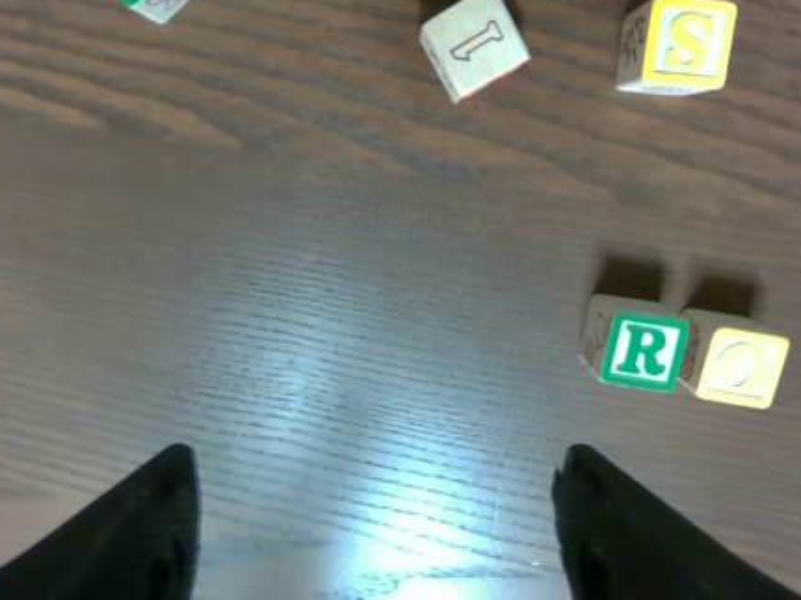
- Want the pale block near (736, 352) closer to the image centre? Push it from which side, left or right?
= right
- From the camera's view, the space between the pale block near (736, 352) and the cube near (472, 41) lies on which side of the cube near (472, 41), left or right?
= right
